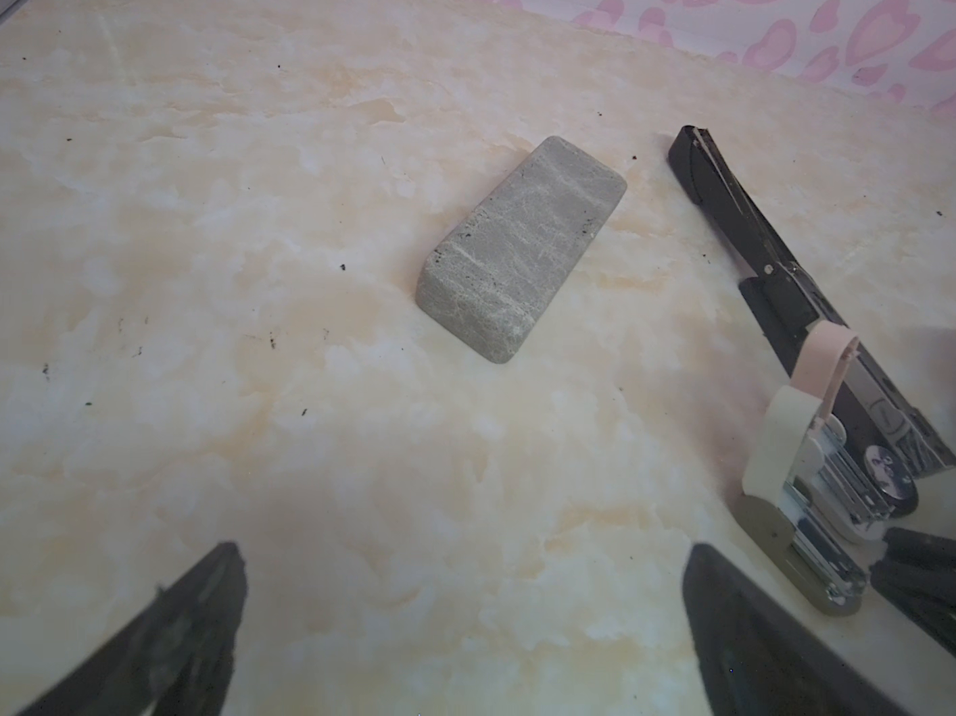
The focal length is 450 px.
Question: If you reflected this image in a mirror held along its bottom edge, would the reflection show the grey speckled block at pixel (496, 272) to the right or left of the stapler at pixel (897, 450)?
Answer: left

Question: From the camera's view, which side of the stapler should I push, right or left, to slide it away from the grey speckled block at pixel (496, 272)?
Answer: left

